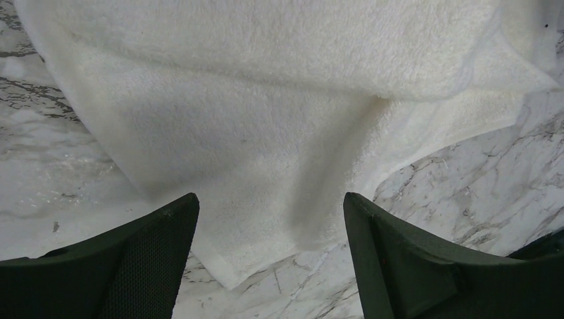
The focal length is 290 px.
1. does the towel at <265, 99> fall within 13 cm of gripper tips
Yes.
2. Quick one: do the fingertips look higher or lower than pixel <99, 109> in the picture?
Lower.
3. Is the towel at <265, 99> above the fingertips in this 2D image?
Yes.
